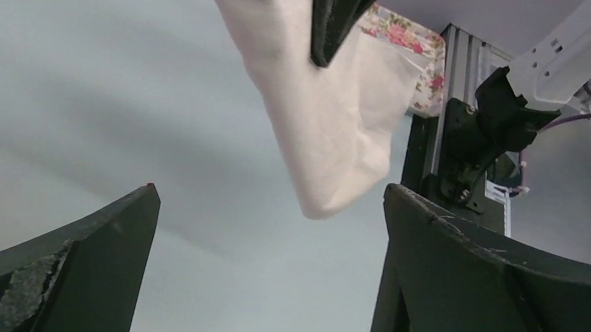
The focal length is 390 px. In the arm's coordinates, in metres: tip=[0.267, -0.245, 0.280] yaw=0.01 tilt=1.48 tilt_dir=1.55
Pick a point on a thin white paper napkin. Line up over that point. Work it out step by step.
Thin white paper napkin: at (334, 115)
Going straight down, the gripper lands at: (196, 323)
Offset right in the image ≈ 0.043 m
Offset up in the image ≈ 0.065 m
Image right, in the arm's axes = (cos(yaw), sin(yaw)) = (cos(0.01), sin(0.01)) = (1.000, 0.010)
Image up, in the arm's axes = (-sin(yaw), cos(yaw)) = (-0.010, 1.000)
Move = offset right × image right + offset up × image up = 0.043 × (1.000, 0.010) + 0.065 × (-0.010, 1.000) = (0.042, 0.065) m
Goal = tip + move = (0.267, -0.245) + (0.042, 0.065) = (0.309, -0.180) m
Length of the move = √(0.042² + 0.065²) = 0.077 m
Already lined up (within 0.02 m)? 0.077 ≥ 0.02, so no
